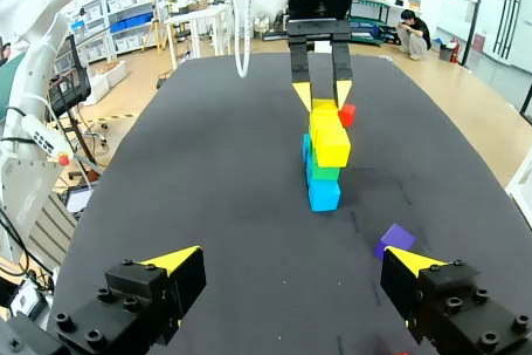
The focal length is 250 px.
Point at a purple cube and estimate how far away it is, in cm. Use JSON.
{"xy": [396, 237], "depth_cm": 23.2}
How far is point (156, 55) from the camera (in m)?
3.10
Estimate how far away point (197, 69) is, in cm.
62.0
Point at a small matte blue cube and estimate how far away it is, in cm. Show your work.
Location: (324, 192)
Edges: (309, 196), (339, 196)
Size in the image = 339 - 309 = 30 px
True size: about 3.5 cm
Depth = focal length * true size / size in the image = 250 * 3.5 / 30 = 29.2 cm
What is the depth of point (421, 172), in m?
0.35
